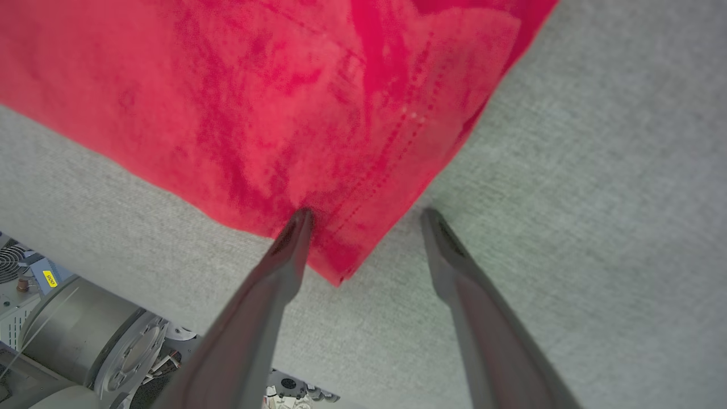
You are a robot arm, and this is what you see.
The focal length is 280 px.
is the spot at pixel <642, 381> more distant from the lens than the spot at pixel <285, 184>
yes
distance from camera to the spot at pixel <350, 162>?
About 8.8 cm.
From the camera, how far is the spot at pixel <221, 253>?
Estimated at 11.6 cm.
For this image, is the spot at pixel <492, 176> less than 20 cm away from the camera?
yes
